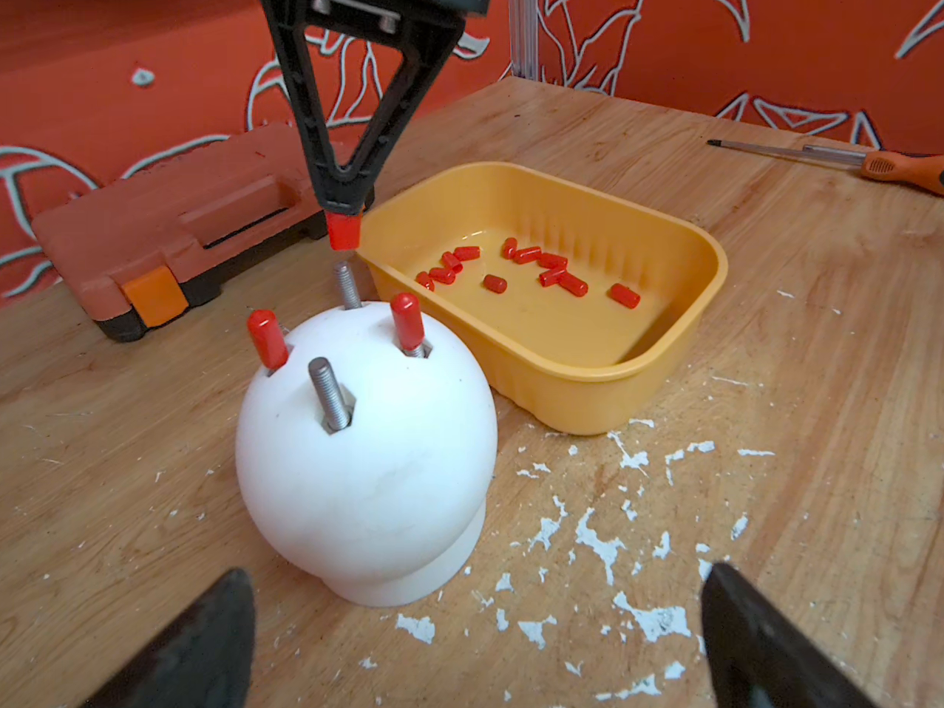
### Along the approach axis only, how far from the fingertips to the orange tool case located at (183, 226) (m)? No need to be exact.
0.34

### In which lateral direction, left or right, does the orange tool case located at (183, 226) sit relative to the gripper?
left

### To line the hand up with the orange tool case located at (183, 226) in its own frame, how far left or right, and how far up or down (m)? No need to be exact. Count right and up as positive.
[-0.24, -0.04]

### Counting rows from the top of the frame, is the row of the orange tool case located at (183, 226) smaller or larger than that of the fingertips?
smaller

